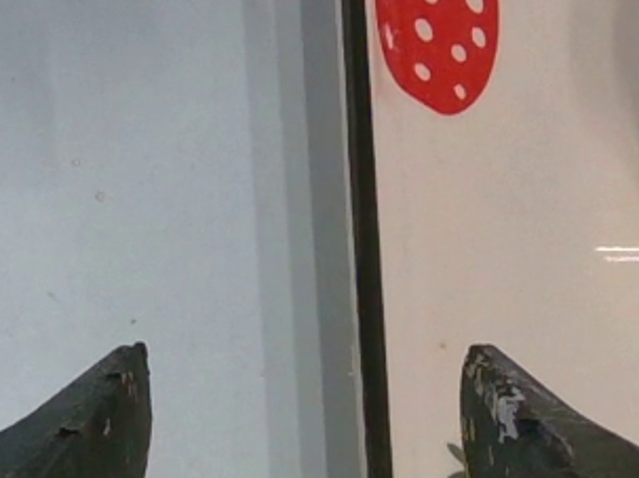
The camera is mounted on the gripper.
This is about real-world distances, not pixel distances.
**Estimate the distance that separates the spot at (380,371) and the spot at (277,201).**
Around 1.8 inches.

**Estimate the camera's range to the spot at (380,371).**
That's 7.9 inches.

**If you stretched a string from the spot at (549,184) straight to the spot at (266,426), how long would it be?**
The distance is about 3.9 inches.

